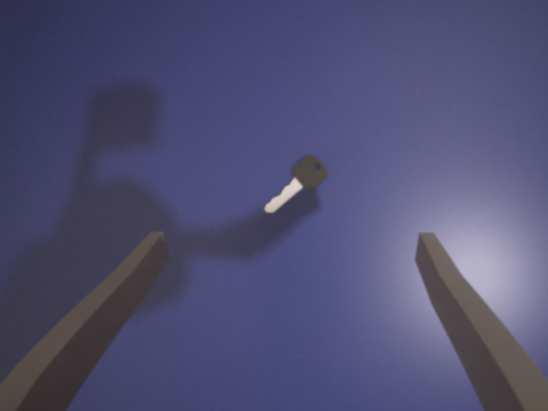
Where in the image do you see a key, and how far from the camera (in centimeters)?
[301,180], 21.8 centimeters

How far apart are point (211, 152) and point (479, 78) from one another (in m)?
0.202

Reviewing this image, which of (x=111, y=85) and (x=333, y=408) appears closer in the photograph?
(x=333, y=408)

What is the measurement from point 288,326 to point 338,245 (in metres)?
0.066

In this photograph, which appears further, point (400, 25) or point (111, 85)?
point (111, 85)

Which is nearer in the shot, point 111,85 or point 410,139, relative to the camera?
point 410,139

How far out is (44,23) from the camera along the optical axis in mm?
276

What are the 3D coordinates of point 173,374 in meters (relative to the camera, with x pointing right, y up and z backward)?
(-0.084, -0.132, -0.237)

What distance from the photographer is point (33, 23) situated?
0.280 metres

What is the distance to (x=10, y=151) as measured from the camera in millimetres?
277

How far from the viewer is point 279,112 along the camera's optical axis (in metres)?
0.225

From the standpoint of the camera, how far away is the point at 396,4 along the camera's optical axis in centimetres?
21.0

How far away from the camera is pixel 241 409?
0.226 m

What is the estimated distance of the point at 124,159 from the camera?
0.247m

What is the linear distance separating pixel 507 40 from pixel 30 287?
0.477 m

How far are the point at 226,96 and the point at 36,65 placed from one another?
0.233 metres

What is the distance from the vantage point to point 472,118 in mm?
200

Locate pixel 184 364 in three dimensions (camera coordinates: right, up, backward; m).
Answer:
(-0.072, -0.122, -0.235)
